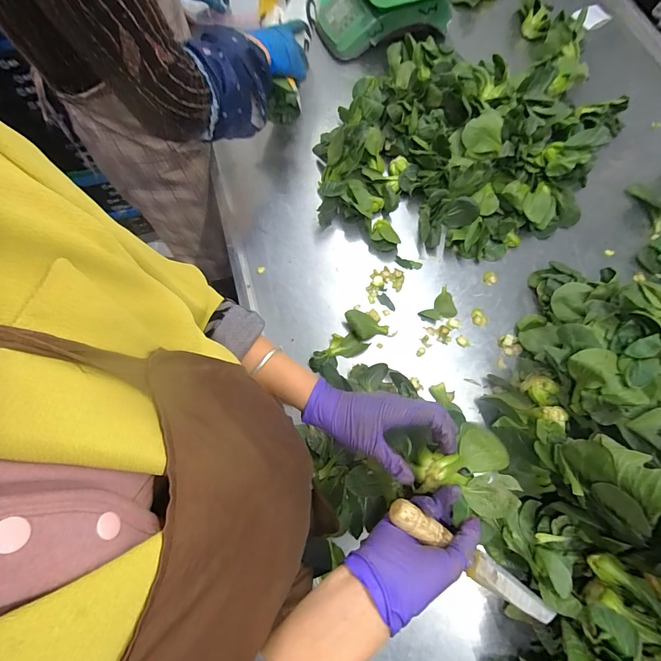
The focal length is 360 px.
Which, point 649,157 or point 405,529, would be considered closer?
point 405,529

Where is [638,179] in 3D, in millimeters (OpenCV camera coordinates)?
(635, -311, 739)

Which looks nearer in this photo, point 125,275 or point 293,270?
point 125,275

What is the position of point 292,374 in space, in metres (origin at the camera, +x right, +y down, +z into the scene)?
(-0.044, 0.050, 0.414)

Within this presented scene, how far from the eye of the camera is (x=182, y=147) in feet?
2.055

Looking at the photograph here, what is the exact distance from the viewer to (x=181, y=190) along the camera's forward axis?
2.302ft

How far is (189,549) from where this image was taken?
0.181 metres

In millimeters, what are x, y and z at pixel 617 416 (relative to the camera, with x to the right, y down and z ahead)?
(348, 104, 435)

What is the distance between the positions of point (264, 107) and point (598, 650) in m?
0.815

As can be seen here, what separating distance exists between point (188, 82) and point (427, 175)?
0.437 meters

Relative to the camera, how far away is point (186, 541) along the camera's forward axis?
0.180 m

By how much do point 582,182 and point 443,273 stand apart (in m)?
0.361

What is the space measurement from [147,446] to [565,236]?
2.603 ft

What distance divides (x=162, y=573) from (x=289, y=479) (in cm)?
14.2

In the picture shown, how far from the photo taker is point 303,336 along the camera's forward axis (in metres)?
0.626

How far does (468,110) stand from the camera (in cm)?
68.0

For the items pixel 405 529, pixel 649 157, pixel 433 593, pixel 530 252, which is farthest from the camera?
pixel 649 157

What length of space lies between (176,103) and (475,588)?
2.432 feet

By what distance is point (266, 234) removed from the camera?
0.698m

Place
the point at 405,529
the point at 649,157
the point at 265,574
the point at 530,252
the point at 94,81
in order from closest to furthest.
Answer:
the point at 265,574 → the point at 405,529 → the point at 94,81 → the point at 530,252 → the point at 649,157

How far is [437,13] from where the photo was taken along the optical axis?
795 millimetres

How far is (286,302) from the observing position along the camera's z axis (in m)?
0.648

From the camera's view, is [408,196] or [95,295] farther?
[408,196]
